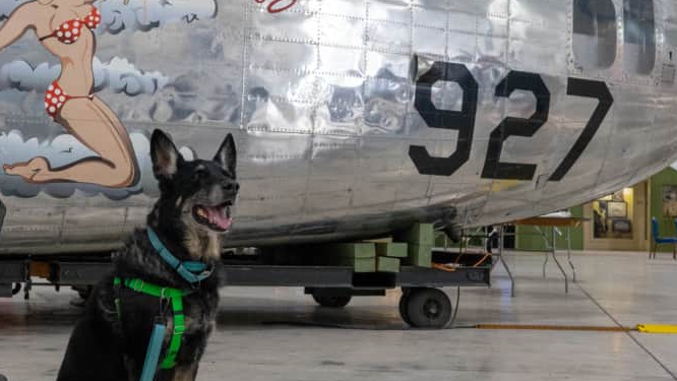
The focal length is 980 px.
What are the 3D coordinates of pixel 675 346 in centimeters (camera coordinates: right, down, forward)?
(273, 127, 840)

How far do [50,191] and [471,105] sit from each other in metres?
3.68

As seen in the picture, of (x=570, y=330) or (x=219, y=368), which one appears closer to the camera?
(x=219, y=368)

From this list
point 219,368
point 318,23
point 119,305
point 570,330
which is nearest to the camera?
point 119,305

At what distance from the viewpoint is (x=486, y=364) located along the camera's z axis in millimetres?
7154

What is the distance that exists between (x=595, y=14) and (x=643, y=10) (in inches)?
26.2

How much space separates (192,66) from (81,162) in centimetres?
113

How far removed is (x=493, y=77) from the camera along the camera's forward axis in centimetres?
873

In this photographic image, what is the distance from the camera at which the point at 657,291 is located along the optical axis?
15396mm

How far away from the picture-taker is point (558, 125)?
358 inches

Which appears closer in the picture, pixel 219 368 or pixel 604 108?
pixel 219 368

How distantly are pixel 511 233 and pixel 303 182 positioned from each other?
26168mm

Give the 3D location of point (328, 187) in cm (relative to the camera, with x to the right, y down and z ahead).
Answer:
(-9, -3, 829)

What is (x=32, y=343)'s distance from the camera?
25.0 feet

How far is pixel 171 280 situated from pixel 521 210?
6630 millimetres

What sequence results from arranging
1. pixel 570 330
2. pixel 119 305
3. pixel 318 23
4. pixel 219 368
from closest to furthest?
pixel 119 305
pixel 219 368
pixel 318 23
pixel 570 330

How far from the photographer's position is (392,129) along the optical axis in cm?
837

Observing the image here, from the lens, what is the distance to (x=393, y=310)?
457 inches

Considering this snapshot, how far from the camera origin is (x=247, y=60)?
7758 mm

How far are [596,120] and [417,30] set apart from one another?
6.73 feet

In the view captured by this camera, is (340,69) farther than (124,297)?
Yes

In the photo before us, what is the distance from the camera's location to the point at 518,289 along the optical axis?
608 inches

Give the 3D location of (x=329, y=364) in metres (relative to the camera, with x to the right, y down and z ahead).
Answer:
(-0.07, 1.21, 6.99)
